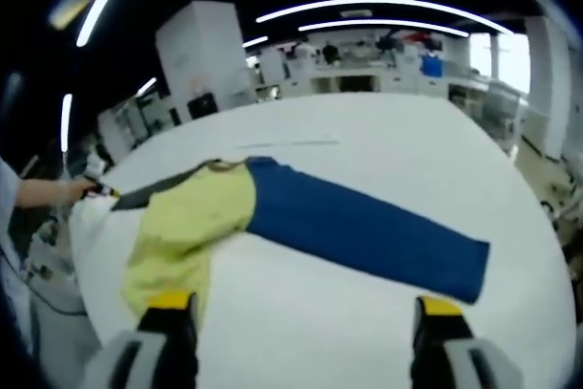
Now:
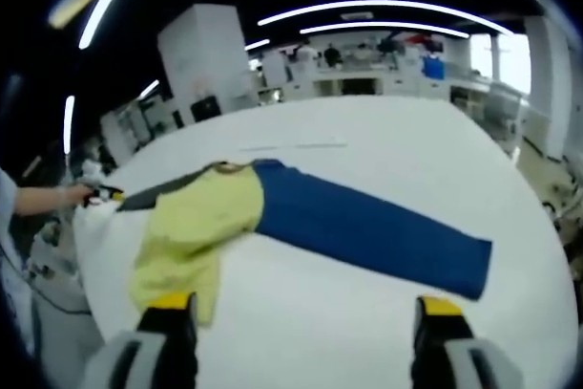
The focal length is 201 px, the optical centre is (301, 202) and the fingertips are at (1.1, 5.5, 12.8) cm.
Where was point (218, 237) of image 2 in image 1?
[209, 237]
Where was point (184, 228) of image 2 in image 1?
[176, 228]
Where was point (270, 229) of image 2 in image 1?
[262, 229]
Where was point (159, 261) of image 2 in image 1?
[152, 260]
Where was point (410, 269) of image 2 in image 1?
[406, 270]
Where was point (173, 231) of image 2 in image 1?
[165, 231]
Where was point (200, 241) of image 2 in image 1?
[191, 240]
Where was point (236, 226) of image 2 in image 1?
[227, 226]
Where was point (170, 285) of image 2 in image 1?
[161, 285]
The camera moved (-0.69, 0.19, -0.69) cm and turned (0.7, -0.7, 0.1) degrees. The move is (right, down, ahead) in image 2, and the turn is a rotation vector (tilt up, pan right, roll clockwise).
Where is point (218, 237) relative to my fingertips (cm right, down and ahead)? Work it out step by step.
Match in image 1: (209, 237)
Lens distortion: small
With the camera's turn undone = (209, 237) rotated by (-0.7, 0.7, -0.1) degrees = (212, 239)
Shift in x = 212 - 218 = -6 px, too small to triangulate
Depth by eye ~ 26.0 cm
Right of the camera ~ -11.6 cm
Down from the camera ~ 4.9 cm
Offset = (right, down, depth) - fingertips = (-11.6, 4.9, 26.0) - (1.1, 5.5, 12.8) = (-12.7, -0.6, 13.2) cm
Between the fingers? no
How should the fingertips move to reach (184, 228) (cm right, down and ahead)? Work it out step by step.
Match in image 1: (176, 228)
Lens distortion: too large to triangulate
Depth by eye ~ 28.6 cm
Right of the camera ~ -19.2 cm
Down from the camera ~ 4.3 cm
Offset = (right, down, depth) - fingertips = (-19.2, 4.3, 28.6) - (1.1, 5.5, 12.8) = (-20.3, -1.2, 15.8) cm
Between the fingers? no
